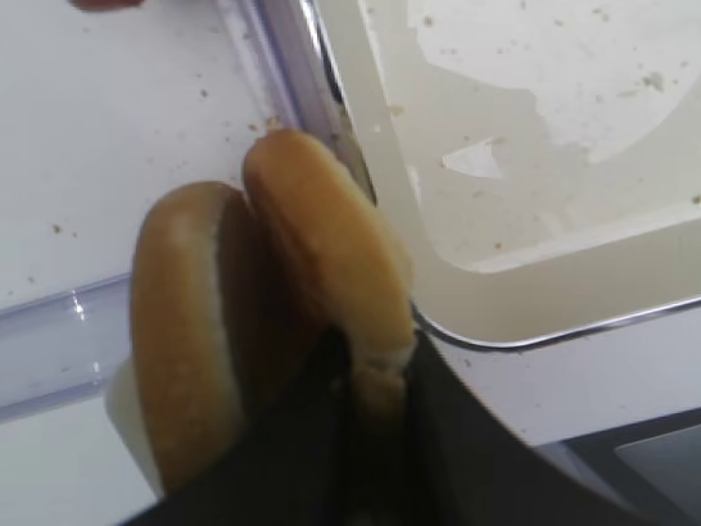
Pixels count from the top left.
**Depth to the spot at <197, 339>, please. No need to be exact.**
I'd say 98 mm.

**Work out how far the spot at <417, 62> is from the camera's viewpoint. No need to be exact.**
154 mm or so.

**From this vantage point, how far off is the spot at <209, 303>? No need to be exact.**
Depth: 101 mm.

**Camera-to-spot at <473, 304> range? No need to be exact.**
It's 172 mm away.

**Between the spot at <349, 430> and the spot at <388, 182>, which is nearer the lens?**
The spot at <349, 430>, I think.

